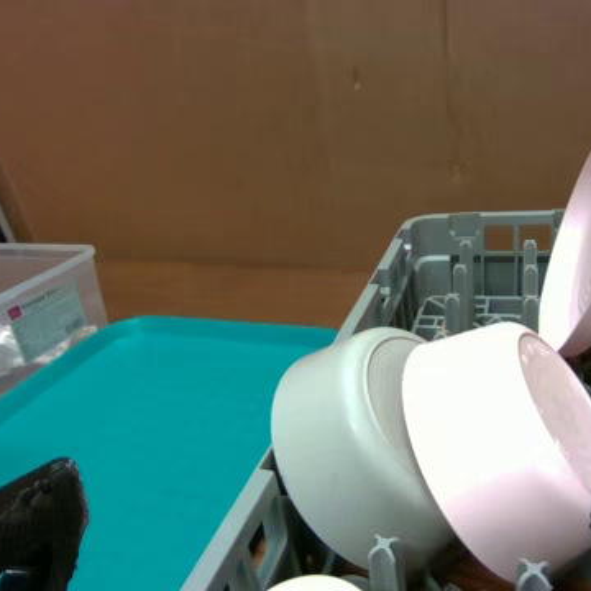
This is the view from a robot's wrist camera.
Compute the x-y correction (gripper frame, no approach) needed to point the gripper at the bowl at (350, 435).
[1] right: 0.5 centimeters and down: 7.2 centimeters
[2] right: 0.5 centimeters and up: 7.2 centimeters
1
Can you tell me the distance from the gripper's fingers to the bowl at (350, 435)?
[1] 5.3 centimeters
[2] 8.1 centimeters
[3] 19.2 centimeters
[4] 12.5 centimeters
4
